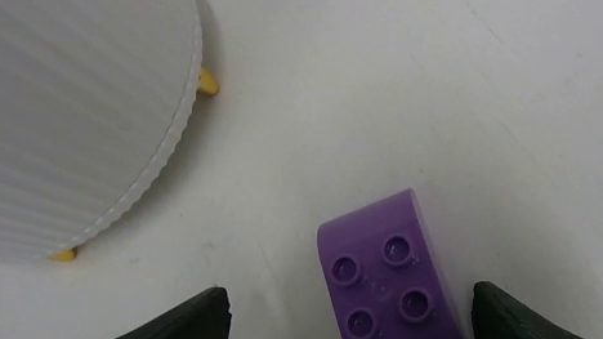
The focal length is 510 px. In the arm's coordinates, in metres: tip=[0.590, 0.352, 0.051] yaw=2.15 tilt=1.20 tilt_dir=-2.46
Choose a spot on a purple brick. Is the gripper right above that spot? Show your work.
Purple brick: pixel (398, 306)
Going straight down, the gripper lands at: (350, 296)
Offset right in the image ~ 0.016 m
Offset up in the image ~ -0.006 m
Image right, in the arm's axes = (cos(yaw), sin(yaw)) = (cos(2.15), sin(2.15)) = (-0.547, 0.837)
Image up, in the arm's axes = (-sin(yaw), cos(yaw)) = (-0.837, -0.547)
Move = offset right * image right + offset up * image up = 0.016 * (-0.547, 0.837) + (-0.006) * (-0.837, -0.547) = (-0.004, 0.017) m
New position = tip + move = (0.590, 0.352) + (-0.004, 0.017) = (0.586, 0.369) m
Length of the move = sqrt((-0.004)**2 + 0.017**2) = 0.017 m
Lined up (within 0.02 m)? 0.017 < 0.02, so yes
